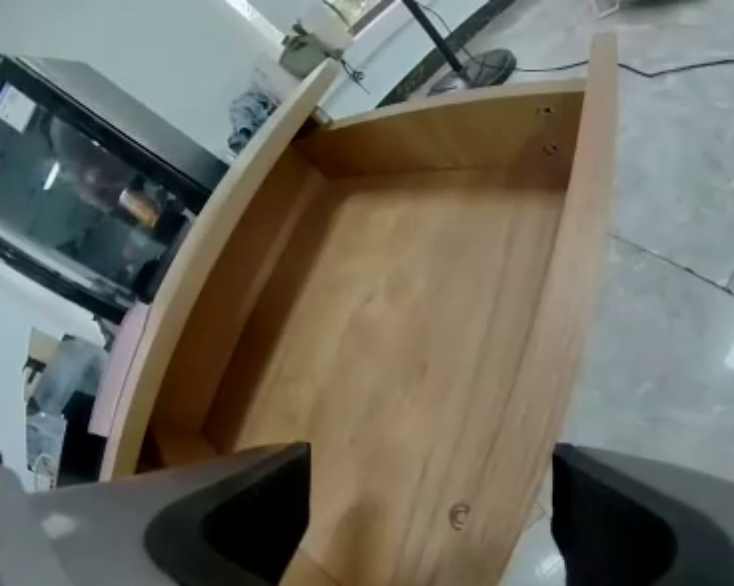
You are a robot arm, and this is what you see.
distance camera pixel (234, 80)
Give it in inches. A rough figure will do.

about 49 in

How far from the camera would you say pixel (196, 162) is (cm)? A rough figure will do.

about 73 cm

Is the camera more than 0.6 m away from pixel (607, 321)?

no

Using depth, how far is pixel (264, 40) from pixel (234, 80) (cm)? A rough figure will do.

about 24 cm

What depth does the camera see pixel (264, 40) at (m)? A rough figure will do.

about 1.20 m

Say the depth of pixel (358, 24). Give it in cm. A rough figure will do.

about 130 cm

